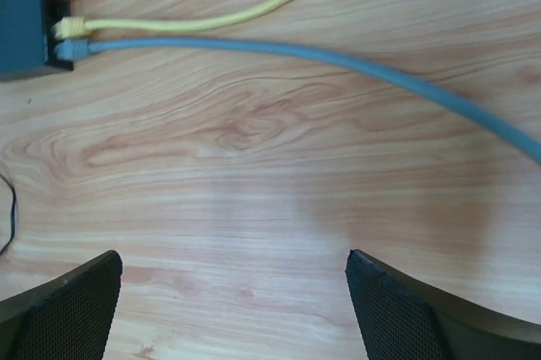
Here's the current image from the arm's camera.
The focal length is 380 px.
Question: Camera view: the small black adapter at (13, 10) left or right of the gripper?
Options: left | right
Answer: left

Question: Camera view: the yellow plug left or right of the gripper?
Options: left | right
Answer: left

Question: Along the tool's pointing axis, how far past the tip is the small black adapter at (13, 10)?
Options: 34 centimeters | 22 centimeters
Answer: 22 centimeters

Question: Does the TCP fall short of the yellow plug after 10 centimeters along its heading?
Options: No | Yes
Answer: Yes

